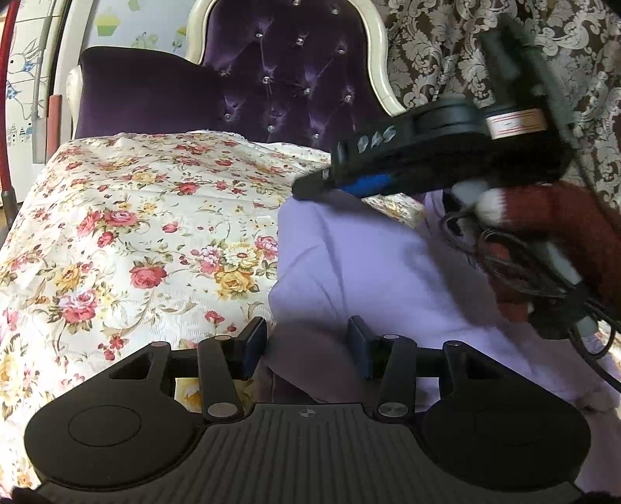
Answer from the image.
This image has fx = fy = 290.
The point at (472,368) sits 8 centimeters from the camera.
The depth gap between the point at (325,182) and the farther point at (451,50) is 29 centimeters.
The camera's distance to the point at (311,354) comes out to 13 centimeters.
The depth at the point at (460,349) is 9 centimeters.
